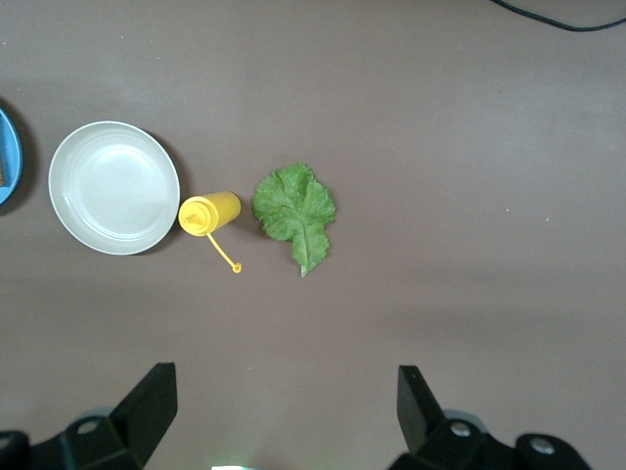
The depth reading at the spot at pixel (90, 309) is 24.5 inches.
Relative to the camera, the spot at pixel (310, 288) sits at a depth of 23.9 inches.
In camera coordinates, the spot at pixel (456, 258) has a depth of 23.4 inches.
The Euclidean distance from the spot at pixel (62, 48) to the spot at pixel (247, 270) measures 16.7 inches.
